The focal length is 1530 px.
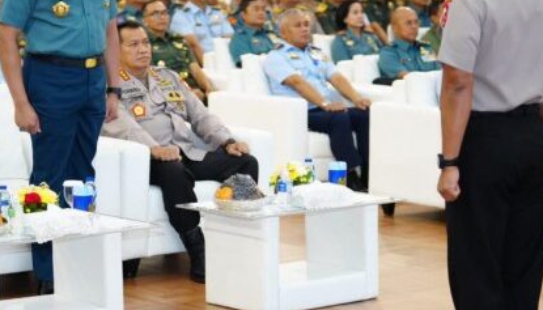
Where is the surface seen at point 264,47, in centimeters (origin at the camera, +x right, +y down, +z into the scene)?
(-4, -66, 943)

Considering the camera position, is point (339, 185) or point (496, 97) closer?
point (496, 97)

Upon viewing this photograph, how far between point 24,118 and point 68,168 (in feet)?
1.11

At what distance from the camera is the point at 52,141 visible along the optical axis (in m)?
5.54

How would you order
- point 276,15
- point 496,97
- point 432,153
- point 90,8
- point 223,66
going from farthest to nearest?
point 276,15, point 223,66, point 432,153, point 90,8, point 496,97

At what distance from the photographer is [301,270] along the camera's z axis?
5.92m

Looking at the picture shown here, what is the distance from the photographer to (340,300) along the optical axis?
5740 mm

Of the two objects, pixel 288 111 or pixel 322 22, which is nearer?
pixel 288 111

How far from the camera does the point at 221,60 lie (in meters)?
9.90

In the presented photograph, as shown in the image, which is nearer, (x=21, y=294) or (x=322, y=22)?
(x=21, y=294)

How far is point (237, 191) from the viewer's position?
5.56m

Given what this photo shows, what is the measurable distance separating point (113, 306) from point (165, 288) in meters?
0.89

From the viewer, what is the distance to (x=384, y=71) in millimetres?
9189

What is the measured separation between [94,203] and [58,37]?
0.61 meters

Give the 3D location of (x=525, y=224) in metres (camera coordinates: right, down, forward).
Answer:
(0.66, 0.18, 4.00)

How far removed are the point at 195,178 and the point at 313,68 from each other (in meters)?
2.20

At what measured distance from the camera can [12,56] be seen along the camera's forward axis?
17.7 feet

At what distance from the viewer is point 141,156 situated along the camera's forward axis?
612cm

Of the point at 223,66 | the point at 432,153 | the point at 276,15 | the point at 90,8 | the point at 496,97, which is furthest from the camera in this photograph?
the point at 276,15

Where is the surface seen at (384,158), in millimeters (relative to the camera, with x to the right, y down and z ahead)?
(576, 20, 7879)

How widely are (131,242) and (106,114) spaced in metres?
0.62

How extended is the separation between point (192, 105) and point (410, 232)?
1390 mm

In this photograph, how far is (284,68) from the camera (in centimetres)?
833
